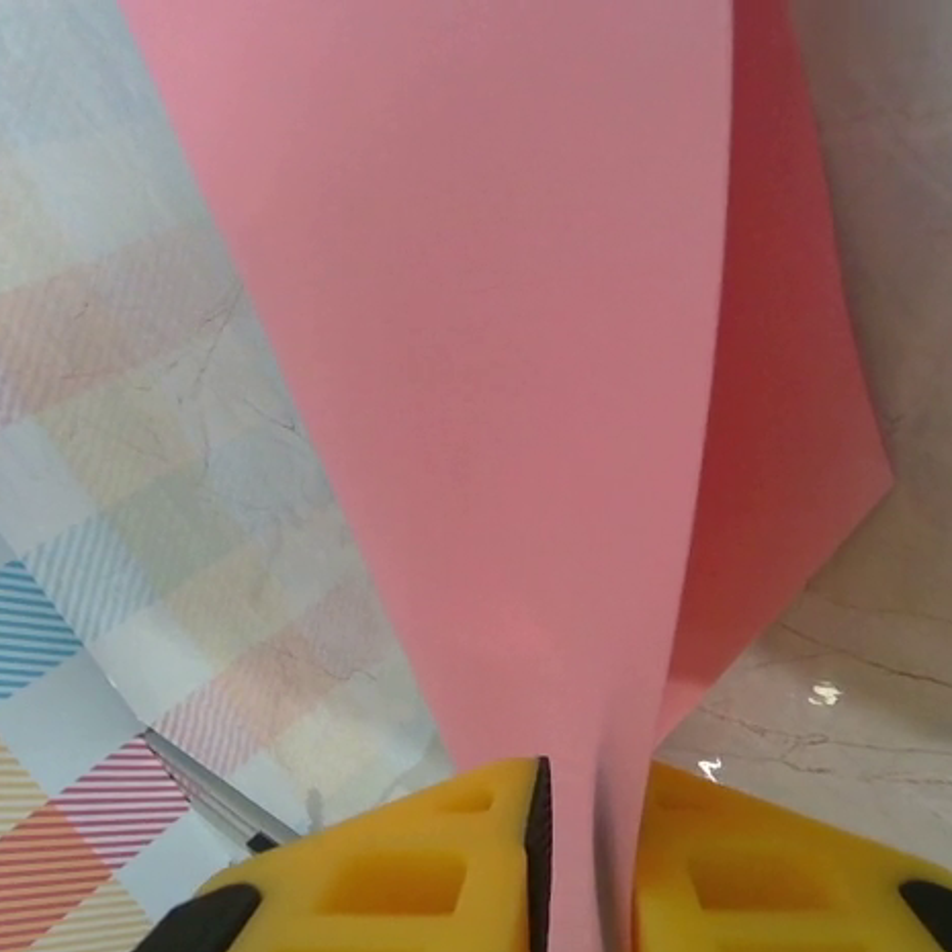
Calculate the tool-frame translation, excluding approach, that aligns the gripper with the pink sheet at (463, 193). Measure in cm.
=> Left by 1.2 cm and up by 6.3 cm.
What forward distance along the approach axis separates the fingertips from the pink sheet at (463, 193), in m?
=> Approximately 0.025 m.
